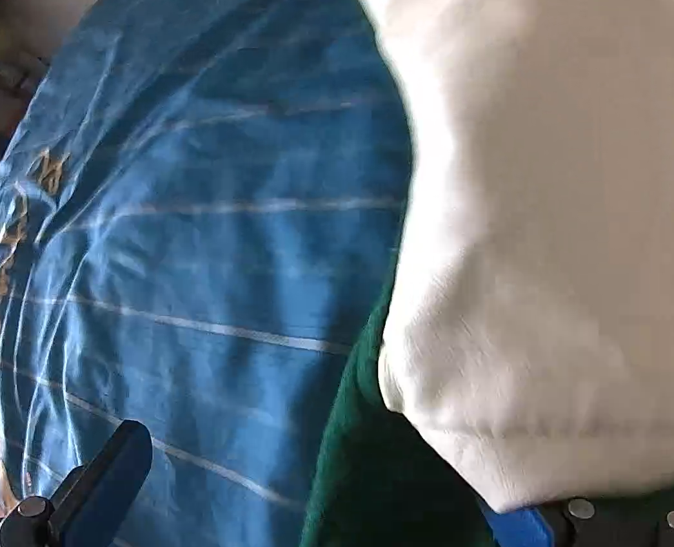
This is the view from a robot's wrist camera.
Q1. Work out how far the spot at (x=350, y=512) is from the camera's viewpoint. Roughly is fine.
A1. 12 cm

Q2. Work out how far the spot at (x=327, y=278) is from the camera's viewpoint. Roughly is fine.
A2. 16 cm

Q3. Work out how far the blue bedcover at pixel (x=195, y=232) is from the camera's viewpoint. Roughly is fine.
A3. 20 cm

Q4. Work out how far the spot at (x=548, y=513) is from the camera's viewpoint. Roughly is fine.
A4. 6 cm

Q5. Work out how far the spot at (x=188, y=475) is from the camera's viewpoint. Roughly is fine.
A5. 16 cm

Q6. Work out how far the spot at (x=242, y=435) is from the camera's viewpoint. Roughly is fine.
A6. 15 cm

